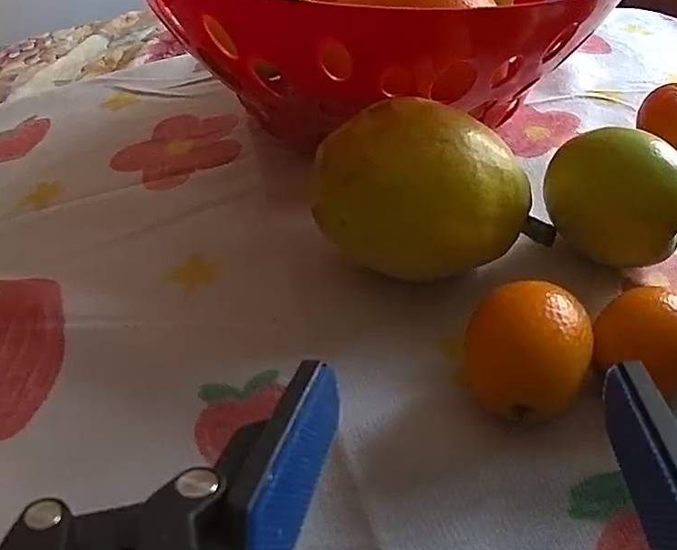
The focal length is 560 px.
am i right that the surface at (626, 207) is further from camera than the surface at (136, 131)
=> No
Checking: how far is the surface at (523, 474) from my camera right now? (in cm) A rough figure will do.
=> 14
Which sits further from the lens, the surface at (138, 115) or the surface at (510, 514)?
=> surface at (138, 115)
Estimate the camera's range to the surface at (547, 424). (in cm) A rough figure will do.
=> 15
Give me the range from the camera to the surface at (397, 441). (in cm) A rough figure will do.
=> 15
